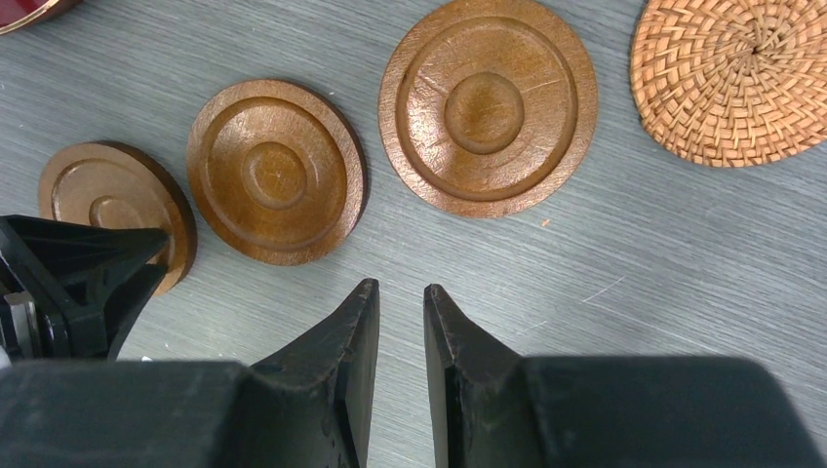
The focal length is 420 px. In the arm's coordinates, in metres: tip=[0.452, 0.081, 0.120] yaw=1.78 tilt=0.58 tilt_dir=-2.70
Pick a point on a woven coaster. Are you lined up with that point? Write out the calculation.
Woven coaster: pixel (728, 54)
Where the gripper would land: (429, 216)
Gap right in the image ≈ 0.138 m
Gap up in the image ≈ 0.084 m
Image right, in the arm's axes = (cos(yaw), sin(yaw)) = (cos(1.78), sin(1.78)) = (-0.208, 0.978)
Image up, in the arm's axes = (-sin(yaw), cos(yaw)) = (-0.978, -0.208)
Move = gap right · image right + gap up · image up = 0.138 · (-0.208, 0.978) + 0.084 · (-0.978, -0.208) = (-0.111, 0.117) m
Goal = tip + move = (0.452, 0.081) + (-0.111, 0.117) = (0.341, 0.198) m
Distance to move = √((-0.111)² + 0.117²) = 0.161 m
Lined up (within 0.02 m)? 0.161 ≥ 0.02, so no
